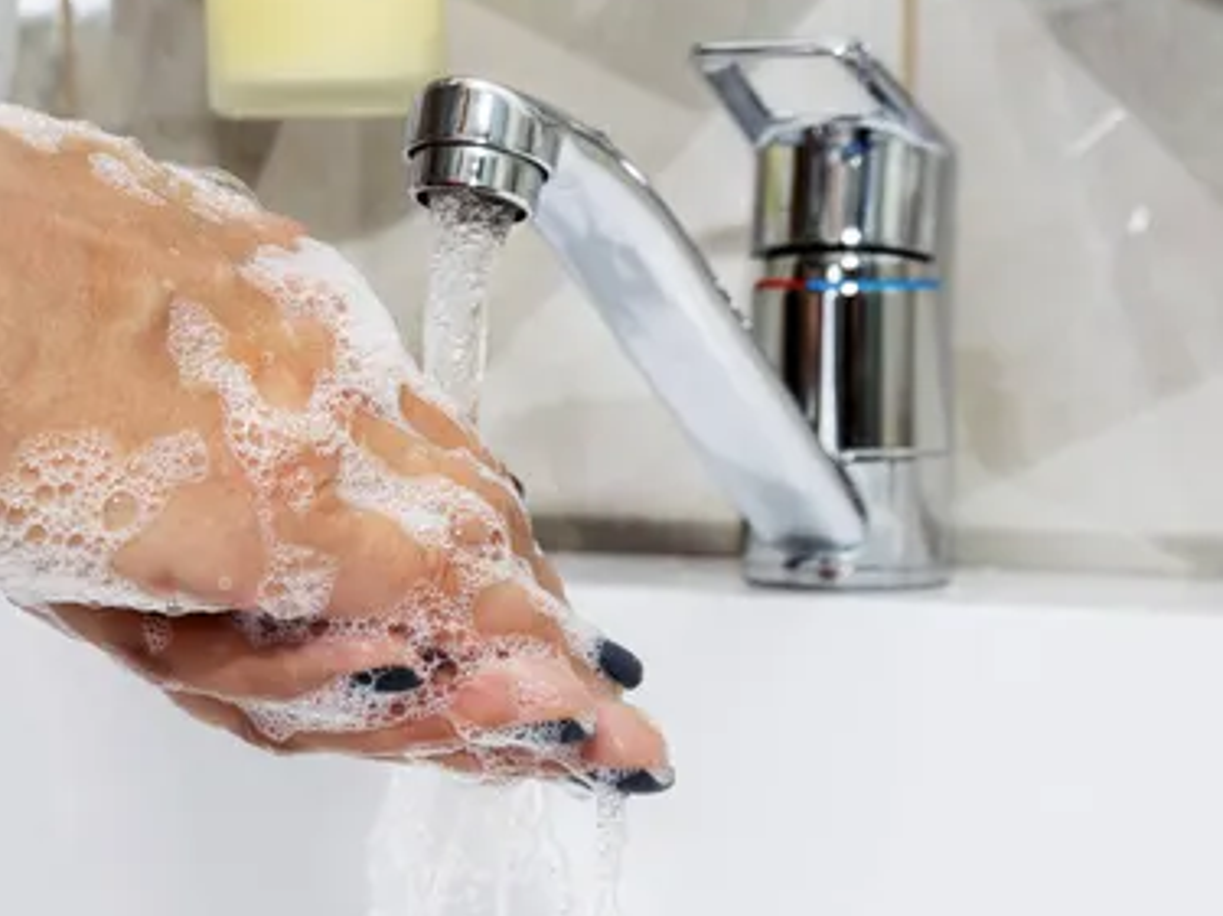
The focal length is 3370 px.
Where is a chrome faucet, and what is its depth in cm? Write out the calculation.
Location: (813, 311)
Endpoints: (487, 83), (950, 565)
Size in pixels = sqrt((950 - 487)**2 + (565 - 83)**2) = 668 px
Real size ~ 15.6 cm
Distance = focal length * real size / size in pixels = 3370 * 15.6 / 668 = 78.7 cm
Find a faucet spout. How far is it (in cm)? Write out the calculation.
Location: (644, 301)
Endpoints: (454, 79), (856, 549)
Size in pixels = sqrt((856 - 454)**2 + (549 - 79)**2) = 618 px
Real size ~ 13.4 cm
Distance = focal length * real size / size in pixels = 3370 * 13.4 / 618 = 73.1 cm
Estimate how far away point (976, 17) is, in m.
0.82
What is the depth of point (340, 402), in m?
0.60
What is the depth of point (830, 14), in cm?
83.9
